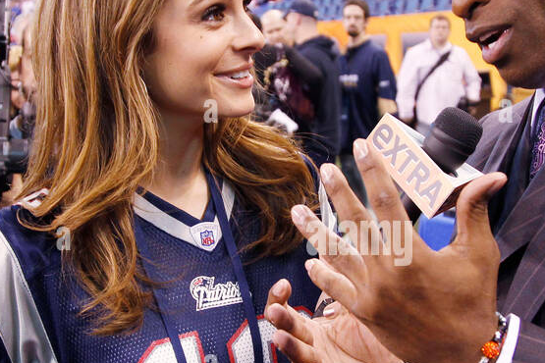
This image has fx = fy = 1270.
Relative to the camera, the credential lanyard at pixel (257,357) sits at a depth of one hundred seventy centimetres.
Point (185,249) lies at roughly one hundred seventy-five centimetres from the camera.
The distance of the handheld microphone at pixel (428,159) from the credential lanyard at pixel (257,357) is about forty-eight centimetres.
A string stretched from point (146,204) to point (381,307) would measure fifty-six centimetres.
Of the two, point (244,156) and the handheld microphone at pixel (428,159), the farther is point (244,156).
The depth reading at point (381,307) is one hundred thirty-one centimetres.
